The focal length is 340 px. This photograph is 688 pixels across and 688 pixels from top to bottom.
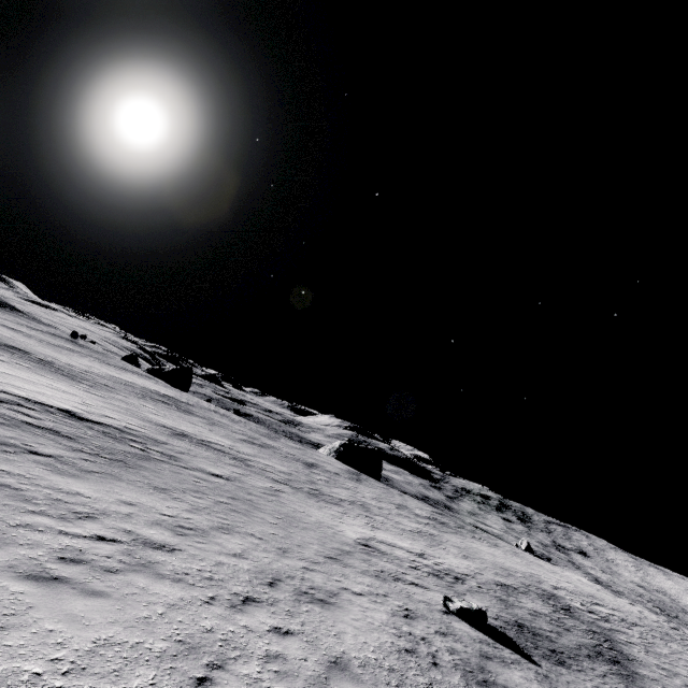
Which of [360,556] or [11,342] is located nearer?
[360,556]

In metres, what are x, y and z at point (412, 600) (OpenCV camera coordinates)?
(2.30, 8.64, 11.59)

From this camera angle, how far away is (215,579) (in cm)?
744

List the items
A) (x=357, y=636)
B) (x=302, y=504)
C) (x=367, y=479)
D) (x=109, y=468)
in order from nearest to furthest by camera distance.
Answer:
(x=357, y=636) < (x=109, y=468) < (x=302, y=504) < (x=367, y=479)

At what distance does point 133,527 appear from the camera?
27.2ft

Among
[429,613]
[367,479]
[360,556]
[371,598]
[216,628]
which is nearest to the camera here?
[216,628]

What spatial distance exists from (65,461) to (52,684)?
894 centimetres

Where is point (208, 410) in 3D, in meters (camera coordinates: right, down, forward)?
(-21.47, 10.44, 54.31)

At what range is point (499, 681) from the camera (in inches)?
328

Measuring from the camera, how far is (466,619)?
11719mm

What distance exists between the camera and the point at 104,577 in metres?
5.91

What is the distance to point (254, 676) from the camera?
198 inches

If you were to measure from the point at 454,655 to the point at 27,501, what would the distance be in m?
10.7

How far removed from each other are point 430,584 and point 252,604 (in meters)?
10.6

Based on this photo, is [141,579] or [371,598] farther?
[371,598]

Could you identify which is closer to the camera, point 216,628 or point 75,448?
point 216,628

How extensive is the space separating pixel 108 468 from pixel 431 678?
1123 centimetres

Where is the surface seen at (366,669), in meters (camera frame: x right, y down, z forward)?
(0.41, 6.09, 6.44)

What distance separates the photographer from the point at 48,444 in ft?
38.0

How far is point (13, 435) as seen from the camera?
36.0 ft

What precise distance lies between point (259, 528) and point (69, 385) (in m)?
22.9

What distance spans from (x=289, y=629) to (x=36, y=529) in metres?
5.19

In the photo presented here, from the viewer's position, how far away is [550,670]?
1052 cm
